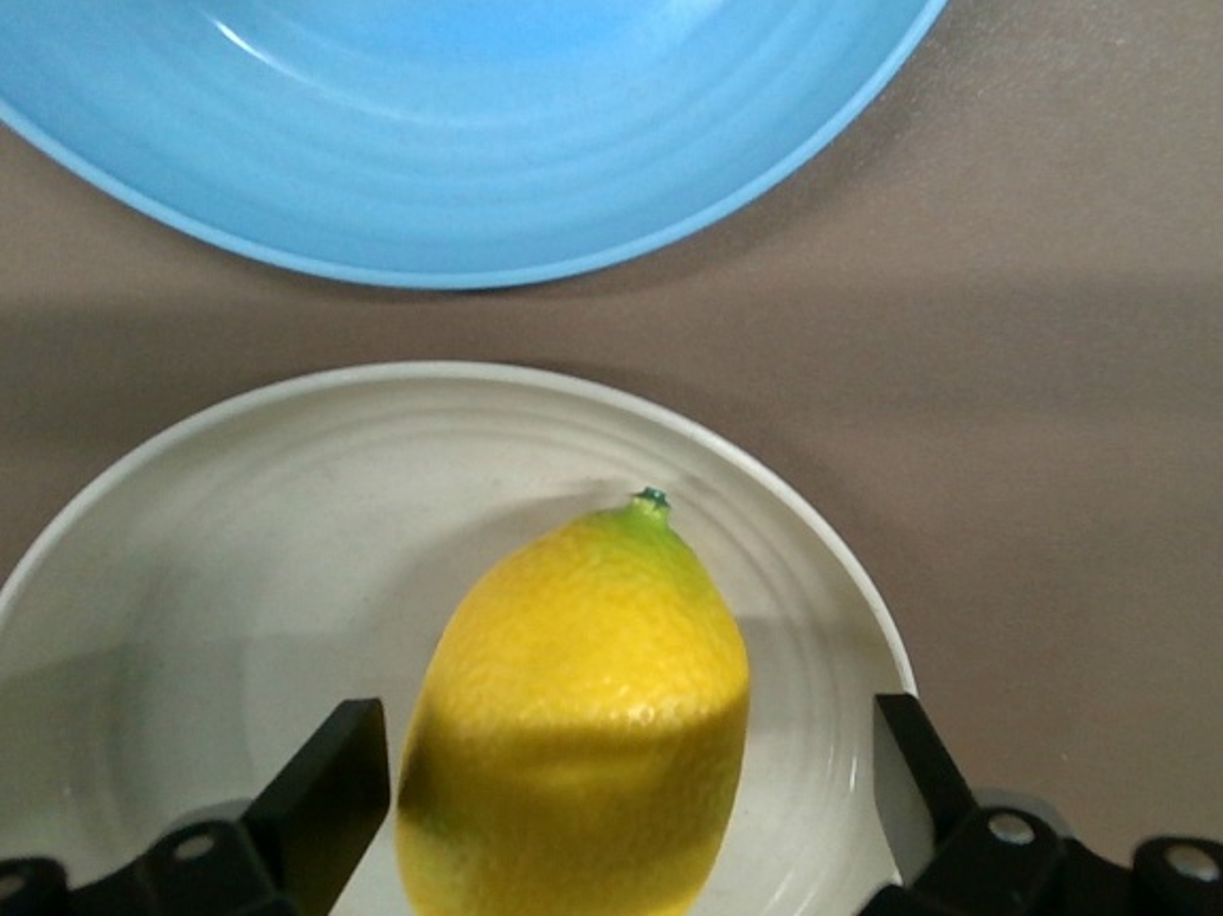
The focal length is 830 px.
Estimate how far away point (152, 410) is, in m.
0.167
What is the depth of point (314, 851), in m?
0.119
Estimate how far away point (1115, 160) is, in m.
0.168
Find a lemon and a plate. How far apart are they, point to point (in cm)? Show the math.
Lemon: pixel (580, 738), depth ~ 12.8 cm
Plate: pixel (254, 514), depth ~ 16.5 cm
Gap in the image plane ~ 7.7 cm
Depth gap = 16.5 - 12.8 = 3.7 cm
Distance = sqrt(gap in the image plane**2 + depth gap**2) = sqrt(7.7**2 + 3.7**2) = 8.5 cm
